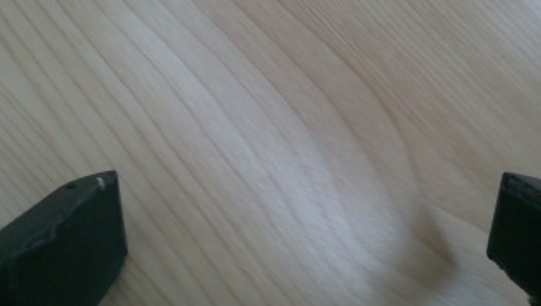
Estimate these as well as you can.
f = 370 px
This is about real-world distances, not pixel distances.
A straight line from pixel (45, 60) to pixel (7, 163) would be 1.3 inches long.
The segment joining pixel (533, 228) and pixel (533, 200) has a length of 0.2 inches.
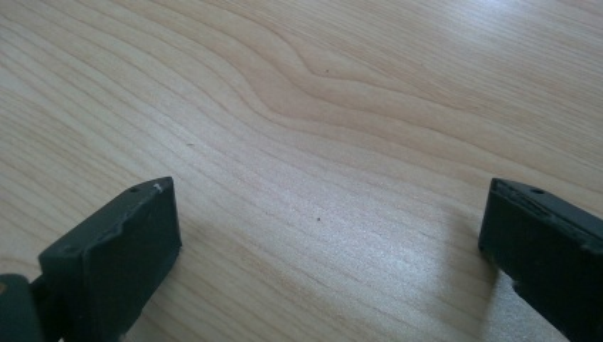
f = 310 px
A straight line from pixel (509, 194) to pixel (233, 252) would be 3.0 inches long.
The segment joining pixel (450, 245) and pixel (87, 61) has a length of 6.3 inches.
